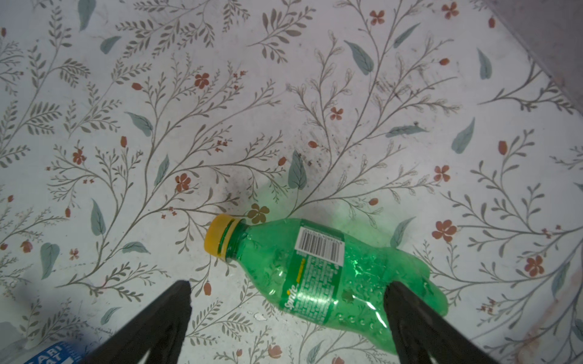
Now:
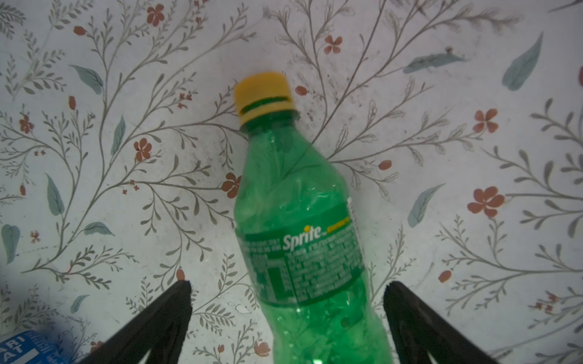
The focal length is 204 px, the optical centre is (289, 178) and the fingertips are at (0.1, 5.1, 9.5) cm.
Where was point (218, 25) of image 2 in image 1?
[251, 92]
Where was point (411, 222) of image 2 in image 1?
[393, 245]
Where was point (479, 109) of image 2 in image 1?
[437, 165]
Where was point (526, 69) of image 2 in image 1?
[466, 140]
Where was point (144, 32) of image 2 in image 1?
[191, 92]
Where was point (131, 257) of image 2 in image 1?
[164, 272]
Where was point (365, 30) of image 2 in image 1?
[359, 106]
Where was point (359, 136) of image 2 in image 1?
[354, 180]
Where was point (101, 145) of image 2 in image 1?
[146, 177]
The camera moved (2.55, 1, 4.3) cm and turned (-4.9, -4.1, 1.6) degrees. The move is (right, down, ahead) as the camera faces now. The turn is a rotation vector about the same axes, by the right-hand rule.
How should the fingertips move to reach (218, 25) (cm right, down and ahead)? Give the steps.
In image 1: (251, 92)
Lens distortion: small
With the camera's turn undone = (251, 92) rotated by (4.9, 4.1, -1.6) degrees = (262, 73)
Disparity in y = 73 - 25 = 48 px
Pixels from centre = 73 - 178 = -105 px
Depth = (focal length * move down - pixels from centre * move ahead) / disparity = (204 * 1 - (-105) * 4.3) / 48 = (204 - (-451.5)) / 48 = 655.5 / 48 = 13.7 cm
Right of the camera ~ -4.8 cm
Down from the camera ~ -9.6 cm
From the fingertips = (right, down, depth) - fingertips = (-4.8, -9.6, 13.7) - (0.1, 5.1, 9.5) = (-4.9, -14.7, 4.2) cm
Would the fingertips close on that exact spot? no
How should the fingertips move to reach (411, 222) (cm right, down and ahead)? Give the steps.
In image 1: (393, 245)
Lens distortion: small
With the camera's turn undone = (393, 245) rotated by (4.9, 4.1, -1.6) degrees = (411, 225)
Disparity in y = 225 - 222 = 3 px, too small to triangulate
Estimated depth ~ 13.5 cm
Right of the camera ~ 8.1 cm
Down from the camera ~ 2.7 cm
From the fingertips = (right, down, depth) - fingertips = (8.1, 2.7, 13.5) - (0.1, 5.1, 9.5) = (8.0, -2.4, 4.0) cm
Would the fingertips close on that exact spot? no
